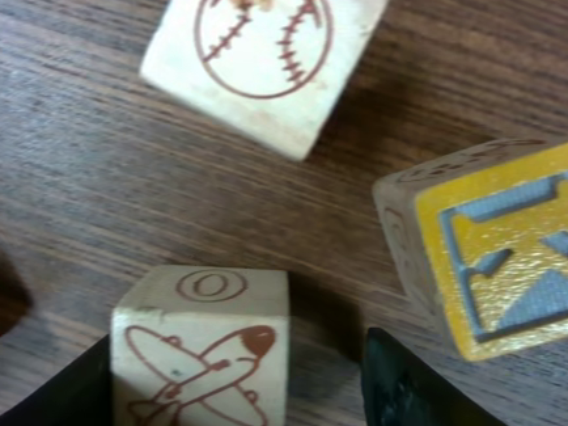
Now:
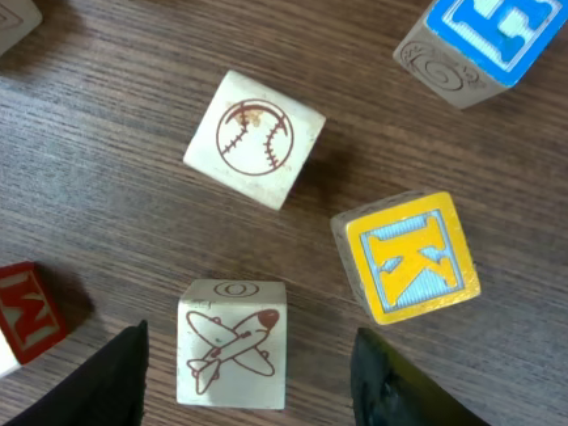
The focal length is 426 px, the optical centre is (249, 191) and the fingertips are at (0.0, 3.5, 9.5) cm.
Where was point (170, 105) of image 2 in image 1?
[134, 2]
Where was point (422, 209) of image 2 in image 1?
[549, 167]
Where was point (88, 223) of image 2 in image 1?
[19, 182]
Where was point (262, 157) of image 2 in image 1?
[275, 67]
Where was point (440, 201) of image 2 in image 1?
out of view
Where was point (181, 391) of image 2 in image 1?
out of view
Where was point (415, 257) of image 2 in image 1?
[533, 249]
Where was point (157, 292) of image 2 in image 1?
[121, 282]
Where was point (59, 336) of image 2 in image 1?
out of view
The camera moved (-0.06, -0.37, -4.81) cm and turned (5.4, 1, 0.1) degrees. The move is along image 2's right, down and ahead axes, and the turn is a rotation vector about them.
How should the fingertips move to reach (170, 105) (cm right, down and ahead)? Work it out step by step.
Same point in image 1: (134, 2)
Lens distortion: small
With the camera's turn undone = (134, 2) rotated by (-5.4, -1, -0.1) degrees = (130, 48)
Parallax in y = 48 - 105 = -57 px
Pixels from centre = 48 - 191 = -143 px
Depth = (focal length * move down - pixels from centre * move ahead) / parallax = (426 * (-0.37) - (-143) * (-4.81)) / (-57) = (-157.62 - 687.83) / (-57) = -845.45 / (-57) = 14.8 cm
Right of the camera = (x - centre x) * depth / focal length = (170 - 249) * 14.8 / 426 = -2.7 cm
Down from the camera = (y - centre y) * depth / focal length = (105 - 191) * 14.8 / 426 = -3.0 cm
From the fingertips = (right, down, depth) - fingertips = (-2.7, -3.0, 14.8) - (0.0, 3.5, 9.5) = (-2.7, -6.5, 5.3) cm
Between the fingers? no
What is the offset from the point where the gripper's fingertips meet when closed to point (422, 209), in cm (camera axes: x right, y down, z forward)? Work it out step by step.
Same point in image 1: (549, 167)
Lens distortion: small
With the camera's turn undone = (549, 167) rotated by (-5.4, -1, -0.1) degrees = (538, 207)
Parallax in x = 538 - 422 = 116 px
Pixels from centre = 538 - 249 = 289 px
Depth = (focal length * move right - pixels from centre * move ahead) / parallax = (426 * (-0.06) - 289 * (-4.81)) / 116 = (-25.56 - (-1390.09)) / 116 = 1364.53 / 116 = 11.8 cm
Right of the camera = (x - centre x) * depth / focal length = (422 - 249) * 11.8 / 426 = 4.8 cm
Down from the camera = (y - centre y) * depth / focal length = (209 - 191) * 11.8 / 426 = 0.5 cm
From the fingertips = (right, down, depth) - fingertips = (4.8, 0.5, 11.8) - (0.0, 3.5, 9.5) = (4.8, -3.0, 2.3) cm
Between the fingers? no
